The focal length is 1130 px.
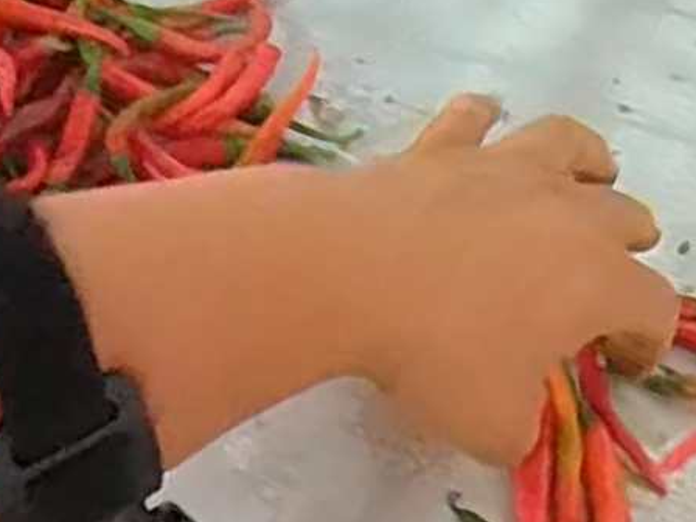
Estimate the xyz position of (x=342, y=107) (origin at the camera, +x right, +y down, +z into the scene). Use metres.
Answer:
(-0.003, -0.059, 0.441)

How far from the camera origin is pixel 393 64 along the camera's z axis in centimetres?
46.6

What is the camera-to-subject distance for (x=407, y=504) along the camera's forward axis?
335 mm

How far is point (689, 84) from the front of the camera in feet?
1.587

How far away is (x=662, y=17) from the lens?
50.7 cm

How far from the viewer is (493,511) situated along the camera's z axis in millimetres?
336

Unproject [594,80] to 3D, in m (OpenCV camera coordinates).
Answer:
(0.101, -0.075, 0.477)

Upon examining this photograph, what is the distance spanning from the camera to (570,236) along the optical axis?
30.0 cm

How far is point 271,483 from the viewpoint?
32.8 centimetres

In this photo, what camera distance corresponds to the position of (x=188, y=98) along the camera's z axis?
16.13 inches

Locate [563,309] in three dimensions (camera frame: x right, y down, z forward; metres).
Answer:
(0.054, 0.012, 0.294)

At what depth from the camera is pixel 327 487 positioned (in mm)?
334
